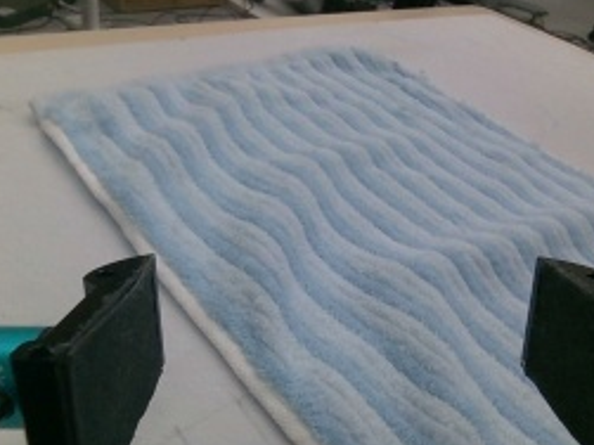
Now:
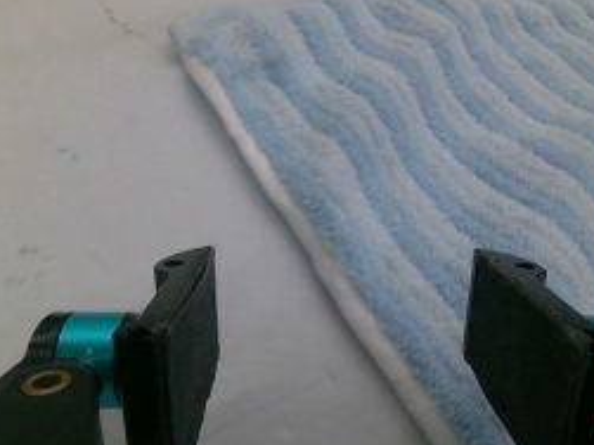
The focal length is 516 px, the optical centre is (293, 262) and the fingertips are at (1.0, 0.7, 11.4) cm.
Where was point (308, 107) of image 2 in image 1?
[128, 147]
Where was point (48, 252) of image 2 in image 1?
out of view
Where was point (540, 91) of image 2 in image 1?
[293, 137]
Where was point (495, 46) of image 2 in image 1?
[266, 113]
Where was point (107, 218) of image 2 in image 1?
out of view
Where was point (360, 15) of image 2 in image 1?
[173, 96]
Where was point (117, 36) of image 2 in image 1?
out of view
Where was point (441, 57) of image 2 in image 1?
[223, 118]
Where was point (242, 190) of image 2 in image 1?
[76, 194]
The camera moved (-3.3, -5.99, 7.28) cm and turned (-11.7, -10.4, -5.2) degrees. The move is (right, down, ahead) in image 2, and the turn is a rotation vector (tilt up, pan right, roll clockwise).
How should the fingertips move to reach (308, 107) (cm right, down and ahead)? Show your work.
Match in image 1: (128, 147)
Lens distortion: small
Without the rotation = (128, 147) rotated by (11.7, 10.4, 5.2) degrees = (235, 25)
Parallax in y = 25 - 107 = -82 px
Pixels from centre = 25 - 262 = -237 px
Depth = (focal length * move down - pixels from centre * move ahead) / parallax = (516 * (-5.99) - (-237) * 7.28) / (-82) = (-3090.84 - (-1725.36)) / (-82) = -1365.48 / (-82) = 16.7 cm
Right of the camera = (x - centre x) * depth / focal length = (308 - 293) * 16.7 / 516 = 0.5 cm
Down from the camera = (y - centre y) * depth / focal length = (107 - 262) * 16.7 / 516 = -5.0 cm
From the fingertips = (right, down, depth) - fingertips = (0.5, -5.0, 16.7) - (1.0, 0.7, 11.4) = (-0.5, -5.7, 5.3) cm
Between the fingers? no
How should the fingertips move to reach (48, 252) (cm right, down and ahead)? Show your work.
Match in image 1: out of view, so can't triangulate
Depth ≈ 12.9 cm
Right of the camera = (x - centre x) * depth / focal length = (48 - 293) * 12.9 / 516 = -6.1 cm
Down from the camera = (y - centre y) * depth / focal length = (252 - 262) * 12.9 / 516 = -0.2 cm
From the fingertips = (right, down, depth) - fingertips = (-6.1, -0.2, 12.9) - (1.0, 0.7, 11.4) = (-7.1, -0.9, 1.5) cm
Between the fingers? no
